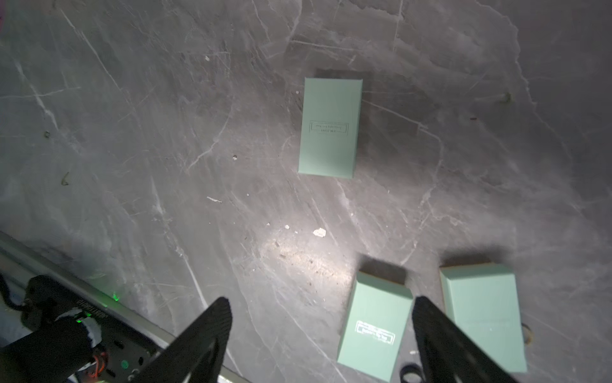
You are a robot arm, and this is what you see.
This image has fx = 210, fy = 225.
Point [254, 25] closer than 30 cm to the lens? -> Yes.
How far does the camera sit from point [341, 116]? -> Roughly 18.9 cm.
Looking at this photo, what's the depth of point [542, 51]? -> Roughly 18.0 cm.
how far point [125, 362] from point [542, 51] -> Roughly 53.9 cm.
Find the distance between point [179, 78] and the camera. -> Roughly 24.2 cm.
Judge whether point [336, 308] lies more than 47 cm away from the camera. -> No.
